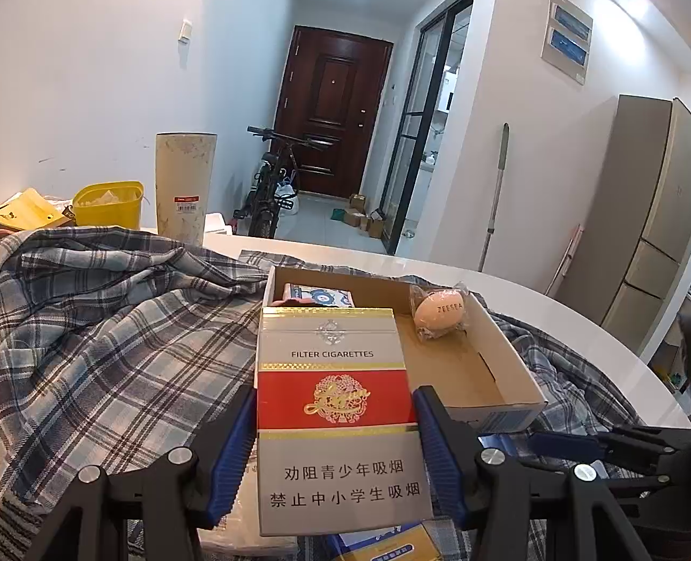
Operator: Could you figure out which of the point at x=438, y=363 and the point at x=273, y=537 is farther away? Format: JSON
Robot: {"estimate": "point at x=438, y=363"}
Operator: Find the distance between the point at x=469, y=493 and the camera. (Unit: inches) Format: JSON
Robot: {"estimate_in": 2.4}
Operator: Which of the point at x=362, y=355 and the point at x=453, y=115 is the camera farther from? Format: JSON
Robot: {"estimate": "point at x=453, y=115"}
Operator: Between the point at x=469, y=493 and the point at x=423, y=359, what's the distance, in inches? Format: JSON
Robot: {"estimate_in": 10.4}
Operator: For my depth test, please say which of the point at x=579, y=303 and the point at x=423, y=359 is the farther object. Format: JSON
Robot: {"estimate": "point at x=579, y=303"}
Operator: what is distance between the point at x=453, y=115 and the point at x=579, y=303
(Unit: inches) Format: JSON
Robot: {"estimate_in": 50.2}
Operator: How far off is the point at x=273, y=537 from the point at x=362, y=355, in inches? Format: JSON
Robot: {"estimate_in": 4.1}
